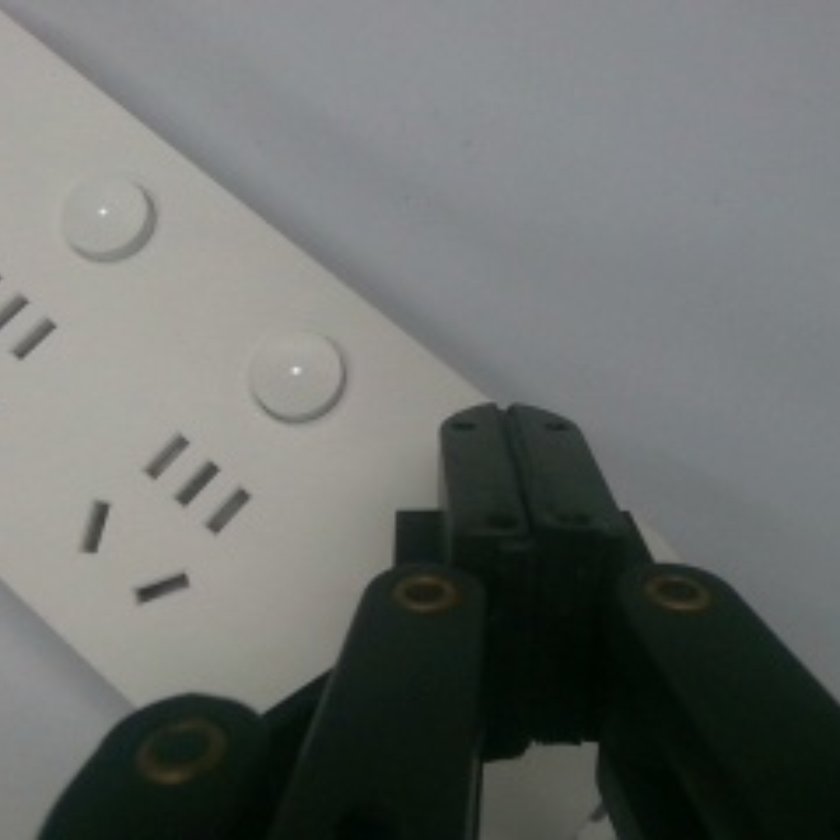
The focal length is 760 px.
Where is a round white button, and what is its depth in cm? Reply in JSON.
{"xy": [299, 372], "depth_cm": 11.6}
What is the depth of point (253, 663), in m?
0.10
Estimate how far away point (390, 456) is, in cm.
11.4
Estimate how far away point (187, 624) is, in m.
0.11
